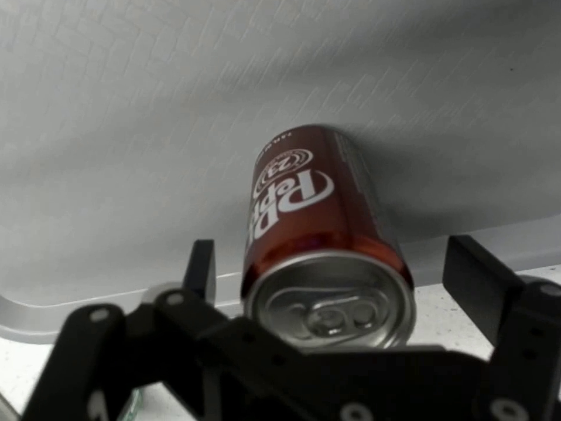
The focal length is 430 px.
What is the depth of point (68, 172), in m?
0.233
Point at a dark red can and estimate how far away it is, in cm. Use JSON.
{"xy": [328, 280], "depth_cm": 13.0}
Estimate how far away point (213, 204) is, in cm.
23.7
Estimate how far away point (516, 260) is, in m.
0.226
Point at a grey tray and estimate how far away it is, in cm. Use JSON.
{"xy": [78, 116], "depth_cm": 21.5}
